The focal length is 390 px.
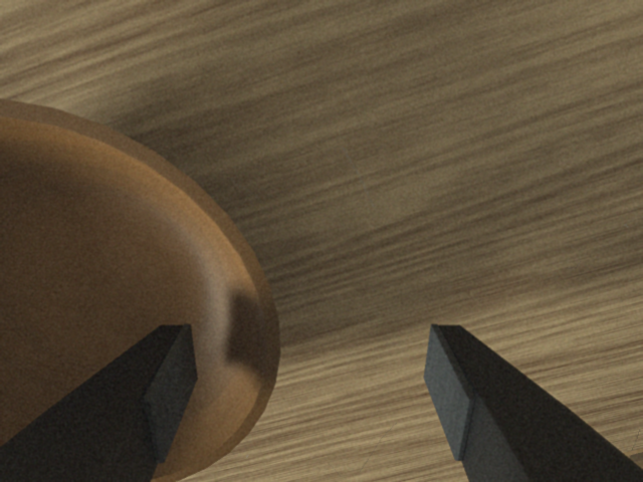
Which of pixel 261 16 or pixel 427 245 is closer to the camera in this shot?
pixel 261 16

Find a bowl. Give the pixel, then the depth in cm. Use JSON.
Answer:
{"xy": [124, 279], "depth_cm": 10.6}

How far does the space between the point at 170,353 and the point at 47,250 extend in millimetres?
47

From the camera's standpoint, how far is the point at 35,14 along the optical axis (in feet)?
0.280

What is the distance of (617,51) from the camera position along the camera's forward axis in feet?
0.296

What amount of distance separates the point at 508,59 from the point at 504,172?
0.087 feet

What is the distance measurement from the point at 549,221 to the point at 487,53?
1.87 inches

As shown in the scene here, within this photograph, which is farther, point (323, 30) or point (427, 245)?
point (427, 245)

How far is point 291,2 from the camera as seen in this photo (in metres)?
0.085

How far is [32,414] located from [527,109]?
0.506 ft

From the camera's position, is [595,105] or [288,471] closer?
[595,105]

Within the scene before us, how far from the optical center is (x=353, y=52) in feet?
0.293

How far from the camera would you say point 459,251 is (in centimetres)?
10.9

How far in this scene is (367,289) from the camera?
0.113 metres

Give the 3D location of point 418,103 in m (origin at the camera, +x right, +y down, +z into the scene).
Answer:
(0.023, -0.033, 0.094)

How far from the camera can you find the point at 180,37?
88 millimetres

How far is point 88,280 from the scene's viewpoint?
0.347 feet

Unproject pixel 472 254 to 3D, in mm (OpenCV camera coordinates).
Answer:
(42, 4, 109)
